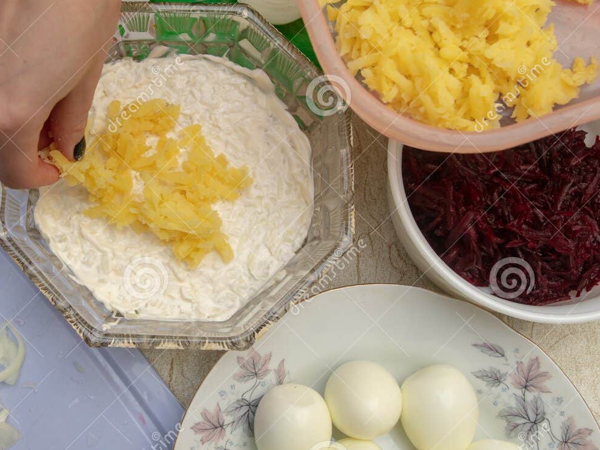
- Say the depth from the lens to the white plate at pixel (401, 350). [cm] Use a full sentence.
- The z-distance from the camera to the white plate at pixel (401, 350) is 49.6 cm.
